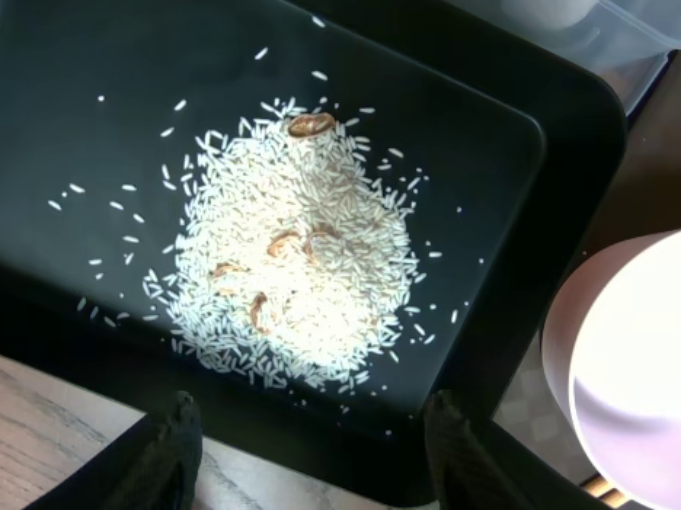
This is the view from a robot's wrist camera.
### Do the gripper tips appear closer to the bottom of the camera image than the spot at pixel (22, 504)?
No

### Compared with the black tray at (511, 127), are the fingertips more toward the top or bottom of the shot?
Bottom

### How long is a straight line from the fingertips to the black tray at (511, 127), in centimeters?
Roughly 17.4 cm

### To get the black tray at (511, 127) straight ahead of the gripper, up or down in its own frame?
Up

